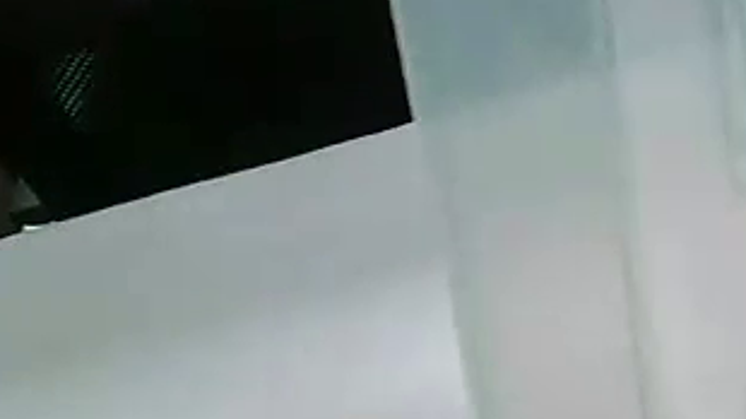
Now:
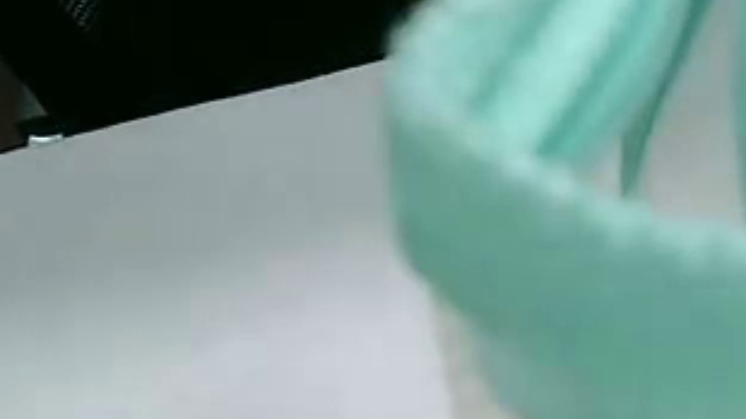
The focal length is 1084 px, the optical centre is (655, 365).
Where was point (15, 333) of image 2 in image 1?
[15, 409]
